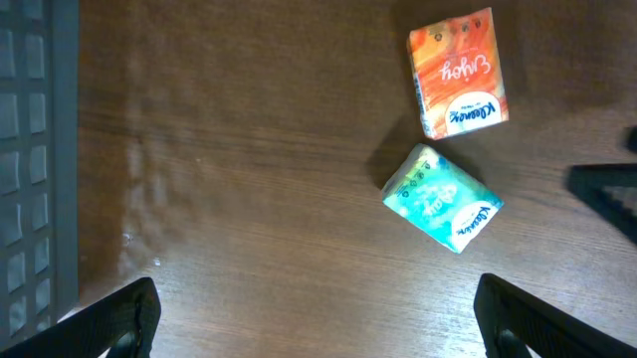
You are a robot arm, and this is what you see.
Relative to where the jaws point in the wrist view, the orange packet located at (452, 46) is 0.06m up.
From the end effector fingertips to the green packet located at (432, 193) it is 0.16m.
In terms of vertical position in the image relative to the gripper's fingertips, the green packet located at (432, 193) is further up.
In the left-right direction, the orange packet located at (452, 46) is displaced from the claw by 0.09m right.
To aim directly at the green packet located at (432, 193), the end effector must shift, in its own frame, down.
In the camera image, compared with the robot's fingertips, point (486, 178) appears higher.
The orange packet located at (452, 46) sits 0.21m from the camera.
